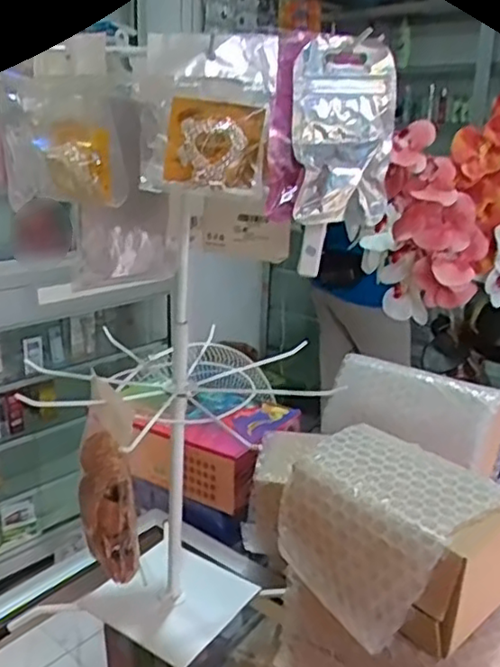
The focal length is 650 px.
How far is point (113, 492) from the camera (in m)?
0.43
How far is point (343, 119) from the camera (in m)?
0.34
